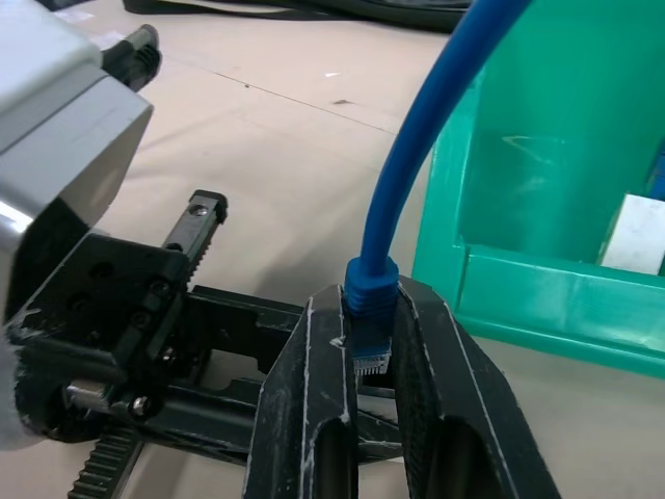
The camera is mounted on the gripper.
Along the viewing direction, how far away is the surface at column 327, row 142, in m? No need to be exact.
Estimated at 0.23 meters.
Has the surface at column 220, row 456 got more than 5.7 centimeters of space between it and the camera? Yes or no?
yes
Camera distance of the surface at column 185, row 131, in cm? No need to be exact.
Roughly 25 centimeters from the viewpoint.
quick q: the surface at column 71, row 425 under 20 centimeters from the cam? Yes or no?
yes
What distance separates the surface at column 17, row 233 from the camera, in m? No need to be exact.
Close to 0.06 meters.
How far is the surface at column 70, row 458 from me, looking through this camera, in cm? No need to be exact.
It's about 12 centimeters away.
